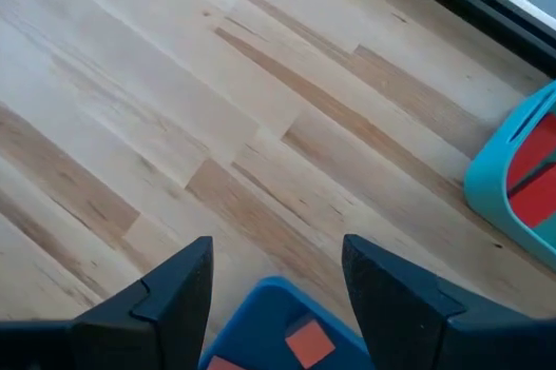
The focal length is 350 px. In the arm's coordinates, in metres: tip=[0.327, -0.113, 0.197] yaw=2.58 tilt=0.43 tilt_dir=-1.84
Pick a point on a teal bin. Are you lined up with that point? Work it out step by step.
Teal bin: pixel (487, 179)
Spot straight below the gripper: (290, 223)
Gap right in the image: about 0.142 m
Gap up in the image: about 0.035 m
Image right, in the arm's axes = (cos(yaw), sin(yaw)) = (cos(2.58), sin(2.58)) = (-0.846, 0.533)
Image up, in the arm's axes = (-sin(yaw), cos(yaw)) = (-0.533, -0.846)
Move = gap right * image right + gap up * image up = 0.142 * (-0.846, 0.533) + 0.035 * (-0.533, -0.846) = (-0.139, 0.046) m
Target = tip + move = (0.327, -0.113) + (-0.139, 0.046) = (0.188, -0.067) m
Length of the move = sqrt((-0.139)^2 + 0.046^2) = 0.146 m
Lined up (within 0.02 m)? 0.146 >= 0.02, so no
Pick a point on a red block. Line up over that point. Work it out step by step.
Red block: pixel (551, 191)
Spot straight below the gripper: (290, 223)
Gap right in the image: about 0.215 m
Gap up in the image: about 0.029 m
Image right, in the arm's axes = (cos(yaw), sin(yaw)) = (cos(2.58), sin(2.58)) = (-0.846, 0.533)
Image up, in the arm's axes = (-sin(yaw), cos(yaw)) = (-0.533, -0.846)
Move = gap right * image right + gap up * image up = 0.215 * (-0.846, 0.533) + 0.029 * (-0.533, -0.846) = (-0.197, 0.090) m
Target = tip + move = (0.327, -0.113) + (-0.197, 0.090) = (0.130, -0.023) m
Length of the move = sqrt((-0.197)^2 + 0.090^2) = 0.217 m
Already lined up (within 0.02 m)? 0.217 >= 0.02, so no
